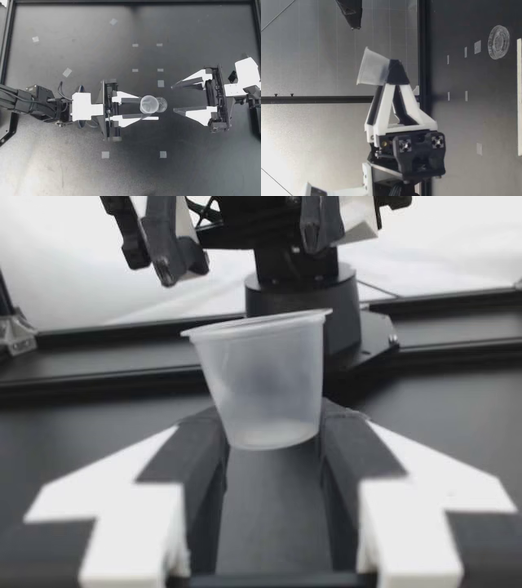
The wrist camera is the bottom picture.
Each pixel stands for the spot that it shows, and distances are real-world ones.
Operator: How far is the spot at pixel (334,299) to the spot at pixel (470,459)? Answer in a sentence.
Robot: It's about 21.6cm.
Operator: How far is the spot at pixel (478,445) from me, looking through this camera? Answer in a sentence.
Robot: I'd estimate 40.1cm.
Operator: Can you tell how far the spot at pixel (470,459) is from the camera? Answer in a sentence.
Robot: It's 38.7cm away.
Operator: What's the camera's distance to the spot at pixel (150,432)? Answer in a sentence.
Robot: I'd estimate 48.4cm.
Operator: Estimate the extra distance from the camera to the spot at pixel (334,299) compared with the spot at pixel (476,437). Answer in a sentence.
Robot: I'd say 11.2cm.
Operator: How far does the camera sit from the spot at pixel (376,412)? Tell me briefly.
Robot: Roughly 46.4cm.
